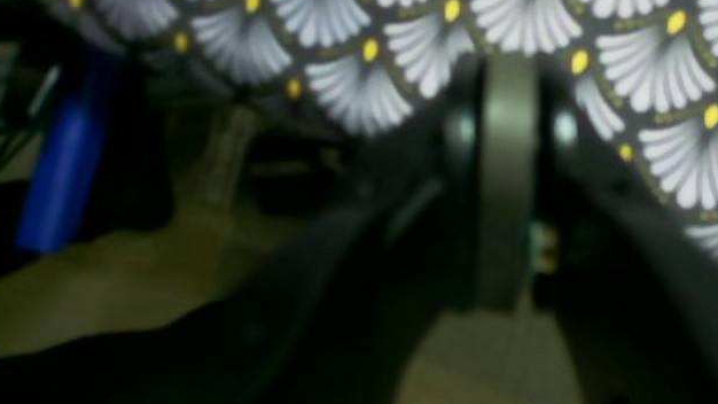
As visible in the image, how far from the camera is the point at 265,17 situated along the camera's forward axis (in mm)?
192

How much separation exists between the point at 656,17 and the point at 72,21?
0.182 m

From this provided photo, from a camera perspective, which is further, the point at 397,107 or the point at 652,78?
the point at 397,107

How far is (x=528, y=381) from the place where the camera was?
42.14 inches

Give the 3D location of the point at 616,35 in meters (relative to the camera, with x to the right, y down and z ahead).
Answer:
(0.069, -0.045, 0.156)

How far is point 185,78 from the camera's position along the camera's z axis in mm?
211

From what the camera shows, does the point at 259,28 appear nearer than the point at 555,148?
No

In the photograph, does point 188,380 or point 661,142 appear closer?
point 188,380

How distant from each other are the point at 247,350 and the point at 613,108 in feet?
0.426

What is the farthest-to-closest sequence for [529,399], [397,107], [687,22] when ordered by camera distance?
1. [529,399]
2. [397,107]
3. [687,22]

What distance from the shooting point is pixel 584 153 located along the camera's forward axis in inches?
3.52

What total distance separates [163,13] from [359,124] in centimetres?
7.1

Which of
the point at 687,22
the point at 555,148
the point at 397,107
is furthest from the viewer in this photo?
the point at 397,107

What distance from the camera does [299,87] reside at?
0.192 m

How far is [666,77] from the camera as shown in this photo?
154mm

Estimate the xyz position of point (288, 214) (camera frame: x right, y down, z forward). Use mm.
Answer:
(-115, 18, 1147)

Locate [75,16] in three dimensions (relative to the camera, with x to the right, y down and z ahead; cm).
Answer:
(-8.9, -6.0, 21.7)

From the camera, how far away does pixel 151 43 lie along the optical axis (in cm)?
20.8

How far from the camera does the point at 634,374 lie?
0.073m

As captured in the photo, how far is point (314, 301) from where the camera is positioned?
71 millimetres

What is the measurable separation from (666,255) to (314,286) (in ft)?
0.134

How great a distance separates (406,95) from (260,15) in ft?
0.167
